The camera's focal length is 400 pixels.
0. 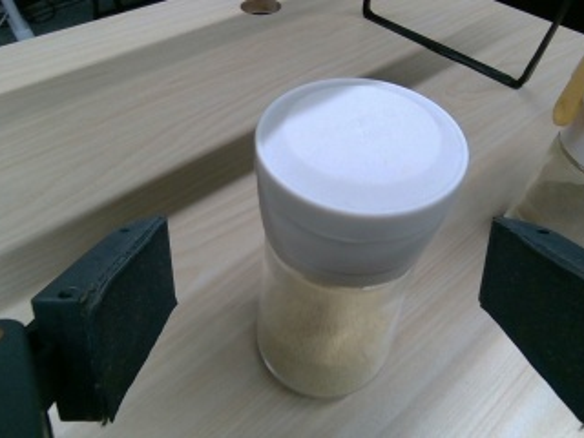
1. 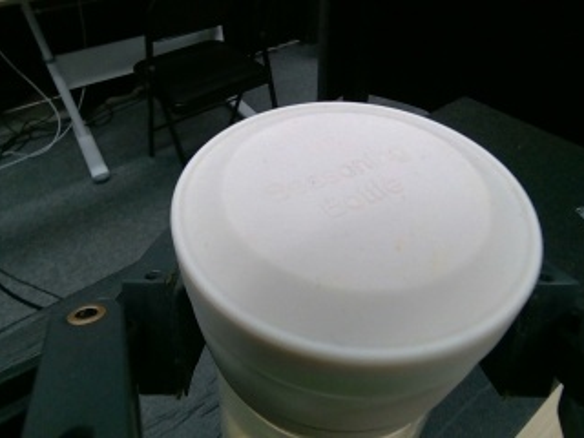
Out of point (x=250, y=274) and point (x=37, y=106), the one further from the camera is point (x=37, y=106).
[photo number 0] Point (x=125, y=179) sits 11.0 in from the camera.
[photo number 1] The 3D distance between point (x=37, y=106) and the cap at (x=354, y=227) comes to 96.3 in.
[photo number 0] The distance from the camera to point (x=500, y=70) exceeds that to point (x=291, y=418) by 8.8 in.
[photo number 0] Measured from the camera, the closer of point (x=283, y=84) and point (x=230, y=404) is point (x=230, y=404).
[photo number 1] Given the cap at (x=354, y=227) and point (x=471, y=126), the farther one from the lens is point (x=471, y=126).
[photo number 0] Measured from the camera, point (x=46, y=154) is 11.6 in away.
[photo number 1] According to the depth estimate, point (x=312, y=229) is 2.6 in from the camera.
